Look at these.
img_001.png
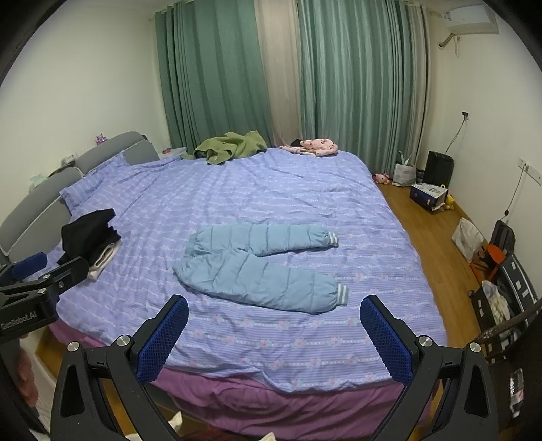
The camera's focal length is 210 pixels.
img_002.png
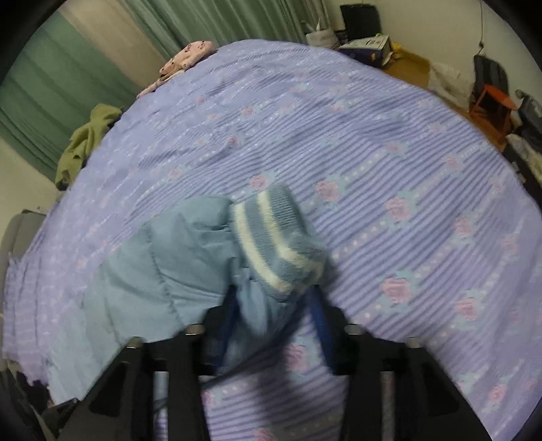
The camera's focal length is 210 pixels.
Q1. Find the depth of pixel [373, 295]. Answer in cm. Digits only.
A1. 12.8

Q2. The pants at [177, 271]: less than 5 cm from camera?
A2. no

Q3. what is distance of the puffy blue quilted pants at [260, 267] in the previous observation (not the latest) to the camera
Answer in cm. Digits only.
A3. 59.2

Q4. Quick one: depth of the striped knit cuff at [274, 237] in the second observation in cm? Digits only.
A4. 11.5

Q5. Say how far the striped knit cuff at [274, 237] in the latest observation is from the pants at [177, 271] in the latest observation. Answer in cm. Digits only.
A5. 6.6

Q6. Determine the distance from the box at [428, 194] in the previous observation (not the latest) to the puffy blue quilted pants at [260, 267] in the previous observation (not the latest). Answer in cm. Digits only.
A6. 204.3

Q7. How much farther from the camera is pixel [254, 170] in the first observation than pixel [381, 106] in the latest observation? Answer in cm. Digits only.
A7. 102.8

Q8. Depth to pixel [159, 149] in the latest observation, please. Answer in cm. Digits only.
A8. 29.8

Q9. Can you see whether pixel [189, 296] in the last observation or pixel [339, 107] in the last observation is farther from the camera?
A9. pixel [339, 107] in the last observation

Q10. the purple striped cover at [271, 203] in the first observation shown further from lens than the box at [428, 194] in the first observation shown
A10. no

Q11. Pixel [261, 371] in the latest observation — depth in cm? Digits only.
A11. 12.5

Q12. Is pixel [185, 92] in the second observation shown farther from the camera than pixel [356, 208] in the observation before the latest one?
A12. no

